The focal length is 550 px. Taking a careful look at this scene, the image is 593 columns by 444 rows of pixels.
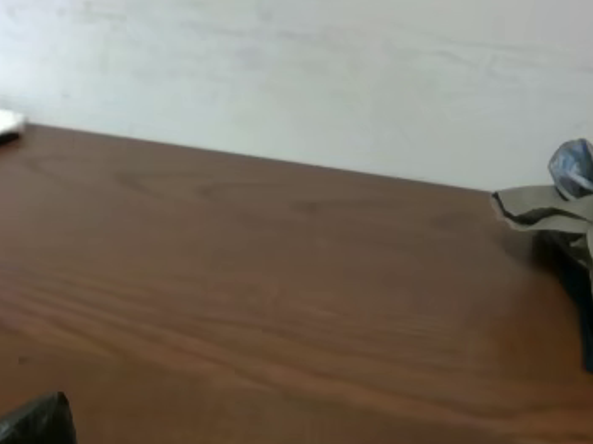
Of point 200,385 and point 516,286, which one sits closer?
point 200,385

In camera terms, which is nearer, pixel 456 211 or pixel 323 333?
pixel 323 333

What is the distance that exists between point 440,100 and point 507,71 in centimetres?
7.1

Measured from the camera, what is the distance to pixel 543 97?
1.742 ft

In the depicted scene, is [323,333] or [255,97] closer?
[323,333]

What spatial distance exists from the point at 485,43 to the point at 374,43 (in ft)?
0.36

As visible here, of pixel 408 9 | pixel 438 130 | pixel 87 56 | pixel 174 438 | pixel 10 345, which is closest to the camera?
pixel 174 438

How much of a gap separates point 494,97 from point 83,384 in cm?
44.9

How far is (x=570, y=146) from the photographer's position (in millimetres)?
442

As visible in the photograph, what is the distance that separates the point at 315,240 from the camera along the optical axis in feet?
1.60

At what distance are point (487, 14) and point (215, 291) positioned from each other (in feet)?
1.19

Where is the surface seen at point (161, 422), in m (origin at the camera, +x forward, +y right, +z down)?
(0.309, -0.075, 0.112)

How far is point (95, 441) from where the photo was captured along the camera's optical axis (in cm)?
29.7

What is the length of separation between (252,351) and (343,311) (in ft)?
0.26

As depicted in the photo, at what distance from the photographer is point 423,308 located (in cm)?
40.7

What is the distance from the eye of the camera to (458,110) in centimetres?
56.1

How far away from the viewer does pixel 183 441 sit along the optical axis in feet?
0.98

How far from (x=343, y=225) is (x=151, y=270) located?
179 millimetres

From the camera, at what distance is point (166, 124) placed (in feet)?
2.19

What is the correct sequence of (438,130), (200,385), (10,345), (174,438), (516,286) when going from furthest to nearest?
(438,130) → (516,286) → (10,345) → (200,385) → (174,438)

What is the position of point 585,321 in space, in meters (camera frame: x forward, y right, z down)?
(0.390, 0.216, 0.074)

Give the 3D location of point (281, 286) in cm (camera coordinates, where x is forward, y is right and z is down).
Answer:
(42.7, -1.1, 5.0)

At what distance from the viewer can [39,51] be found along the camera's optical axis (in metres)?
0.67
